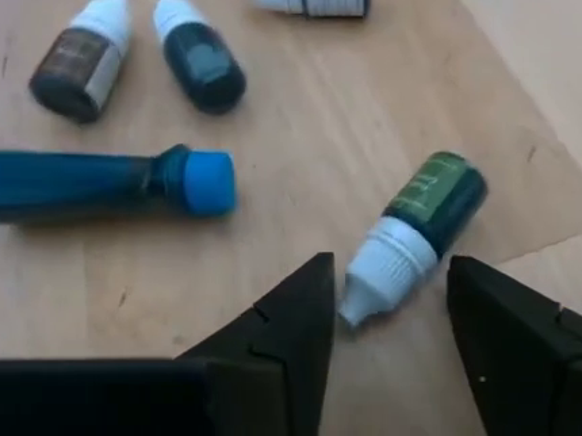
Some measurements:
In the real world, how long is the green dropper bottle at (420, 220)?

4.9 centimeters.

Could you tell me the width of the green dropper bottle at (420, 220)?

1.7 centimeters.

